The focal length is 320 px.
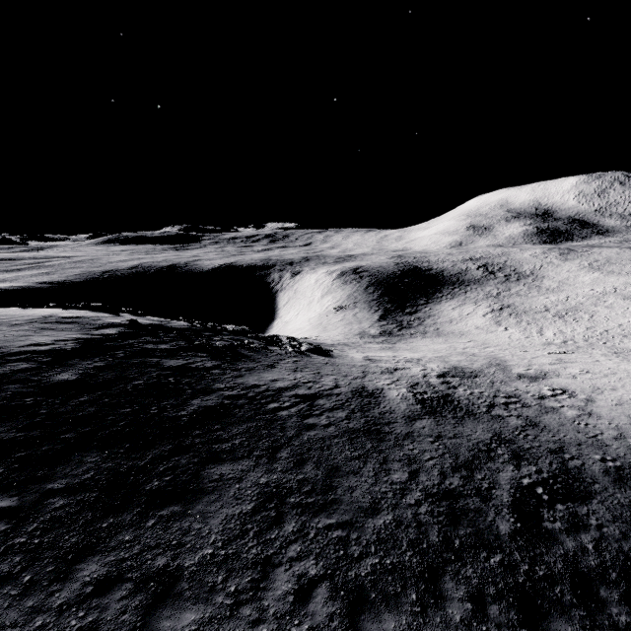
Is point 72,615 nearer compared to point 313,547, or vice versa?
point 72,615

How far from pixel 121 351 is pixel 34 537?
36.8 feet

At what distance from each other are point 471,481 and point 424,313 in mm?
53512

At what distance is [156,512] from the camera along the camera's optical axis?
8.38 metres

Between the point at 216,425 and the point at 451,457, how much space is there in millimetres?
9419

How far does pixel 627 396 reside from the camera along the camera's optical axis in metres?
19.2

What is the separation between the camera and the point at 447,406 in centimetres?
1719

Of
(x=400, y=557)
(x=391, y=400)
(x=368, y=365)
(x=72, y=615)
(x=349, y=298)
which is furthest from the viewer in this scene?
(x=349, y=298)

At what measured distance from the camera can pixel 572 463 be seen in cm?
1304

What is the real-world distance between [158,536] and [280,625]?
3.54 meters

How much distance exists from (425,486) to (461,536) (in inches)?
74.8

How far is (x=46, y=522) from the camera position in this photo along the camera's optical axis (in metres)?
7.66

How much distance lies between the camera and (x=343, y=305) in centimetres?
6888

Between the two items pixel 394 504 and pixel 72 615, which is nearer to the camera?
pixel 72 615

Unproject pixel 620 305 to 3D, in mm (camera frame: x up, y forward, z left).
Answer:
(1616, 49250, -47634)

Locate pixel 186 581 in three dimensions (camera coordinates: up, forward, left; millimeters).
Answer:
(-5836, 6930, 2826)

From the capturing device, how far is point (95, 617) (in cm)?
607

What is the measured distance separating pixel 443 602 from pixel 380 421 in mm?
7537

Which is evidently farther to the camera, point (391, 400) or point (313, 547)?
point (391, 400)

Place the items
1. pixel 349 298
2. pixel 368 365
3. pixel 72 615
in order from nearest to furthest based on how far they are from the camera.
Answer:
pixel 72 615 < pixel 368 365 < pixel 349 298

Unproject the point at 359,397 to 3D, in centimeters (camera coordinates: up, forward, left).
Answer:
(-440, 1688, -235)

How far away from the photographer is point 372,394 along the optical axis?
1753 cm

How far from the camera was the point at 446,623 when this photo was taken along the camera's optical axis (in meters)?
6.94
